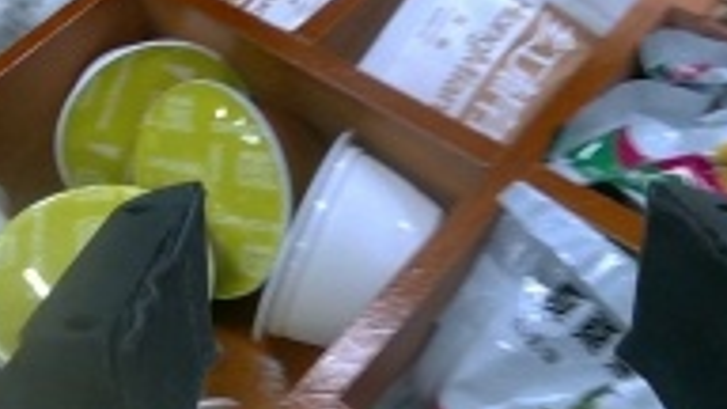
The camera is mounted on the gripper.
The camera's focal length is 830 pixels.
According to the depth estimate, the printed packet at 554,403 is 0.151 m from the camera.
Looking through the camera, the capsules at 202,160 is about 0.197 m away.
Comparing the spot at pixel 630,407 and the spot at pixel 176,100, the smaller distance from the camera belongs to the spot at pixel 630,407.
